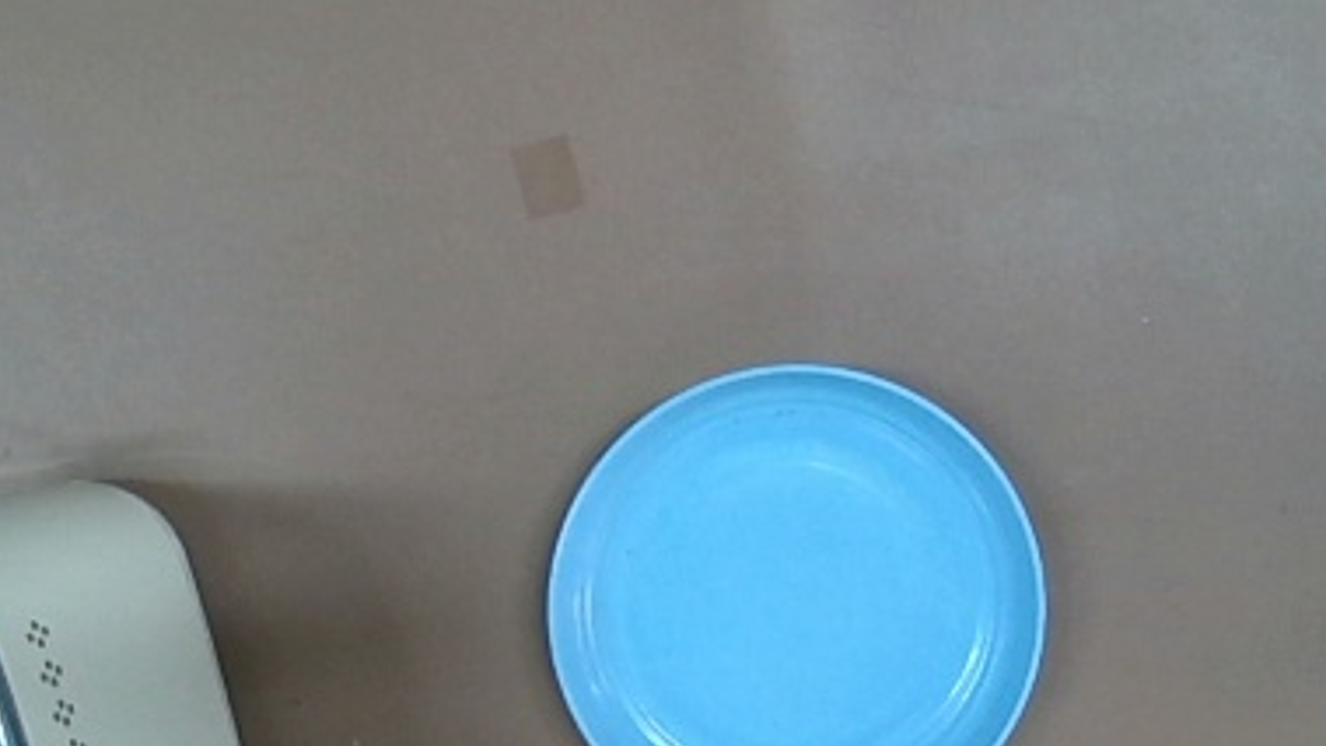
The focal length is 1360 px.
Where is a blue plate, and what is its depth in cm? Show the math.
Location: (795, 607)
Opposite edges: (547, 609), (1047, 609)
Apparent span = 1047 - 547 = 500 px
True span ≈ 20.0 cm
Depth = focal length · true span / apparent span = 1360 · 20.0 / 500 = 54.4 cm
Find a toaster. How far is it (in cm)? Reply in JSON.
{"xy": [96, 702], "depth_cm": 45.0}
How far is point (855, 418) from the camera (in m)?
0.54
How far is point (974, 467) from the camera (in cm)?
53.8
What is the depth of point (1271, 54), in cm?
53.5
